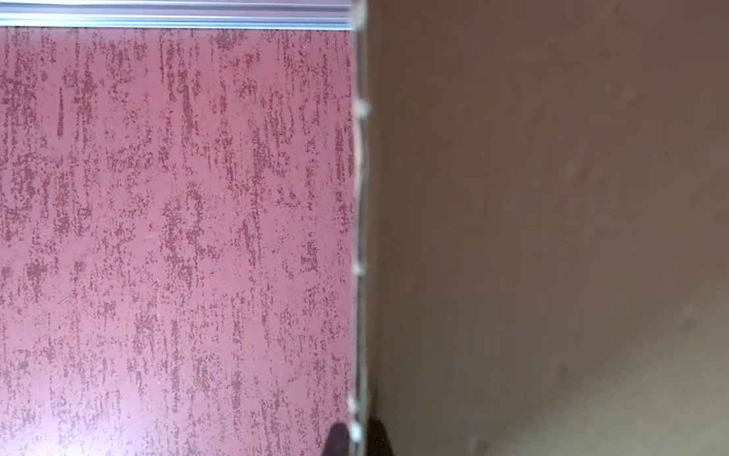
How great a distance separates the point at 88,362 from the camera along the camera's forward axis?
59.5 centimetres

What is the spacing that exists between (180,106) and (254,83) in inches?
4.34

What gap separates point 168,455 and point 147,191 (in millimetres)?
339

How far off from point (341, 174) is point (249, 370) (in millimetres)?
296

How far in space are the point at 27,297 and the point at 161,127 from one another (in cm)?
27.2

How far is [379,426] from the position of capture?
0.304 feet

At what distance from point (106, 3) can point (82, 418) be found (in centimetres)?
52.3

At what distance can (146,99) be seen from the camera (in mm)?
609

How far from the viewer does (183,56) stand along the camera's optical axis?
2.031 feet

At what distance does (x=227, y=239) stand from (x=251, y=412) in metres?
0.230

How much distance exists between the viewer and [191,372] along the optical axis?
624 millimetres

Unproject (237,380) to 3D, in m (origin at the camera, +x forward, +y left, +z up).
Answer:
(0.638, 0.180, -0.199)

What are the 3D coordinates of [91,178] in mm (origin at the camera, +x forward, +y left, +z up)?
(594, 376, 65)

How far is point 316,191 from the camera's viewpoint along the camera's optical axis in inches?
26.07

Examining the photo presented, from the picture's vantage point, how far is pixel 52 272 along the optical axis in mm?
585

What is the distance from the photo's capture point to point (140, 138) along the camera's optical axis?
1.992 ft

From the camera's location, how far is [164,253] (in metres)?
0.616

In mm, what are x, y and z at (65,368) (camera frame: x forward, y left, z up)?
(589, 397, -172)
